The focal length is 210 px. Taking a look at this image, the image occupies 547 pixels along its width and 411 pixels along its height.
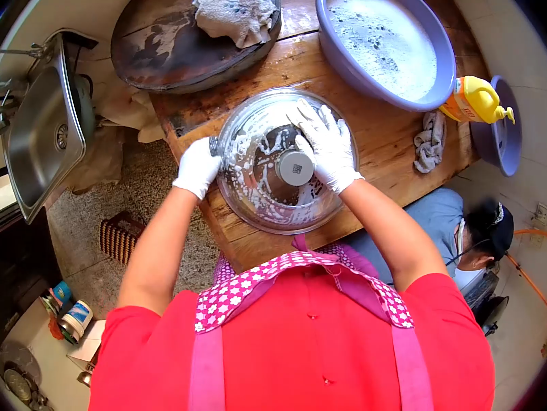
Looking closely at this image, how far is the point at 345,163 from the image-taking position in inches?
13.94

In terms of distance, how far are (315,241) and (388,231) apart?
257 millimetres

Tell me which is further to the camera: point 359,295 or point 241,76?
point 241,76

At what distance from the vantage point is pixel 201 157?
36.3cm

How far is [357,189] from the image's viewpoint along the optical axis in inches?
13.14

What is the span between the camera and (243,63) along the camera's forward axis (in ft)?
1.120

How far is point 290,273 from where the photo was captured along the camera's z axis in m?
0.225

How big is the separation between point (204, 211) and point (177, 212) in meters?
0.180

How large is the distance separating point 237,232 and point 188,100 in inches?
13.12

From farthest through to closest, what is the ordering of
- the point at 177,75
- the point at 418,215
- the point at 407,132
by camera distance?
the point at 418,215, the point at 407,132, the point at 177,75

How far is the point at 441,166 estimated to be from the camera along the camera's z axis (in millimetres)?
485

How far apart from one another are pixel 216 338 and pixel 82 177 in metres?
0.975

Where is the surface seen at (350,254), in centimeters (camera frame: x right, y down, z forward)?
(24.2, 15.1, 61.8)

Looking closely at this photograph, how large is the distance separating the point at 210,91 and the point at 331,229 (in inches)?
17.14

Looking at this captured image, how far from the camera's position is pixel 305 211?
1.398ft

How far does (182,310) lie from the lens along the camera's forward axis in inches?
7.08

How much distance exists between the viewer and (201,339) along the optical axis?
0.145 metres

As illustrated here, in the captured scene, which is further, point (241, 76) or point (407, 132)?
point (407, 132)

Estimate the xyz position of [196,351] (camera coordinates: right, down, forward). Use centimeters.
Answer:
(-6.1, 11.9, 13.2)

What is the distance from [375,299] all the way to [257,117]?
351 mm

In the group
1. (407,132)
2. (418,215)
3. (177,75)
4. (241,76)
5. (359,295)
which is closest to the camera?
(359,295)

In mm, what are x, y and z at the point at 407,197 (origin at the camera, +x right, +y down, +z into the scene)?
(376, -22, 503)

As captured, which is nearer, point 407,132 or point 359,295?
point 359,295
